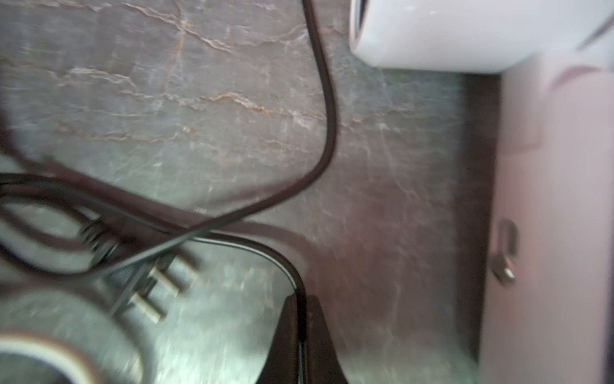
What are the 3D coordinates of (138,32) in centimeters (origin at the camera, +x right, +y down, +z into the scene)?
(-9.3, -8.2, 12.1)

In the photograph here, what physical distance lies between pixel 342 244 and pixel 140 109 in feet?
0.417

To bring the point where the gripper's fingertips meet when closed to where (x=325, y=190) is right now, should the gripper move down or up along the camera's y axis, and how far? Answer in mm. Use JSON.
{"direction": "up", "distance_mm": 49}

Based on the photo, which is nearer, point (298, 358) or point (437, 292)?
point (298, 358)

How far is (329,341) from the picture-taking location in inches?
2.70

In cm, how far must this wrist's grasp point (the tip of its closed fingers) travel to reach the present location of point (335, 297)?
2.0

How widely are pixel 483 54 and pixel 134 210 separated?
0.567ft

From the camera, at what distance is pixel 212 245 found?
0.110 meters

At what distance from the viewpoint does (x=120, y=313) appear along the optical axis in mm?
105

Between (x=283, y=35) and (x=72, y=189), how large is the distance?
0.134m

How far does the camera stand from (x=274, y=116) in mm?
117

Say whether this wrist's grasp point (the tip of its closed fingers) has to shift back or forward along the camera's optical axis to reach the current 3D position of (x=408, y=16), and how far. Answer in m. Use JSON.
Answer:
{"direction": "back", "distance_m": 0.017}

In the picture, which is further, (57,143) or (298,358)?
(57,143)

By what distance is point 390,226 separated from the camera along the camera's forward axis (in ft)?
0.367

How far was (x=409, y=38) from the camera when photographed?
85mm

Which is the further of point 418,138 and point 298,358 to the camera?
point 418,138

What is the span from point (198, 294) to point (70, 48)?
0.145 meters

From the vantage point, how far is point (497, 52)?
0.086 meters

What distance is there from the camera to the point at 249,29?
0.401 ft

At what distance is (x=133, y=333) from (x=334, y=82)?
15.8 cm

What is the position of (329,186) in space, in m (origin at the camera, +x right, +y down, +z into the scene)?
(0.014, -0.001, 0.113)

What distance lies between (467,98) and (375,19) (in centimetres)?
7.5

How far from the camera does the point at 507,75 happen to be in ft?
0.301

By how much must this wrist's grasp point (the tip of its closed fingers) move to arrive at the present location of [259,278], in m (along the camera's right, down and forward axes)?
(-0.023, -0.008, 0.013)

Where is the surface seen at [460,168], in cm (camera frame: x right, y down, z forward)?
(8.5, -1.0, 11.5)
